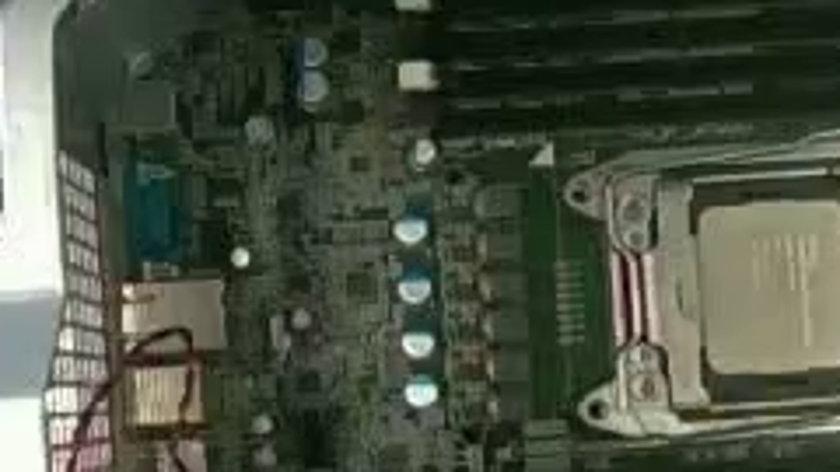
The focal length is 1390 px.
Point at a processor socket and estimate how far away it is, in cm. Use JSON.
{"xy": [775, 267], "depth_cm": 35.2}
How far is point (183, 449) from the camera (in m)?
0.339
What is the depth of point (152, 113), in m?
0.341
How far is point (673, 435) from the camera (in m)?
0.356
